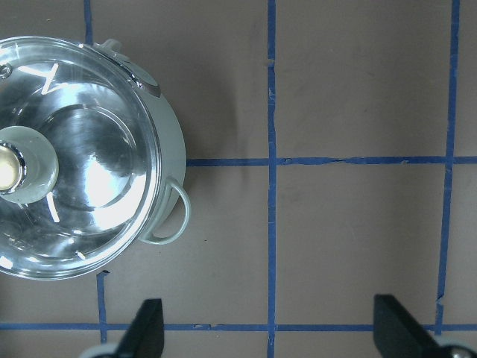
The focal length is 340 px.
If a curtain were drawn across the photo starting from the left edge, would the beige-gold knob be hidden before the centre is?
=> yes
With only the camera's flash lighting them and equally reflective surfaces, which should I tell someone will look brighter, the lid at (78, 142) or the beige-gold knob?
=> the beige-gold knob
Would a stick that only spans the distance from the camera to the lid be long enough to touch the beige-gold knob from the camera?
=> yes
